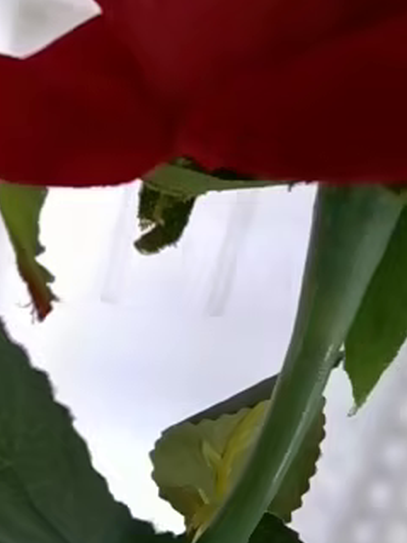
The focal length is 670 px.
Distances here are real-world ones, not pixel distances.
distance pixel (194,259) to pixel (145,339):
41 millimeters
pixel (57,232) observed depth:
259 millimeters
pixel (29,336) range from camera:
268 millimeters
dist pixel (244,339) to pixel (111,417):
69 millimeters
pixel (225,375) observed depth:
307 millimeters
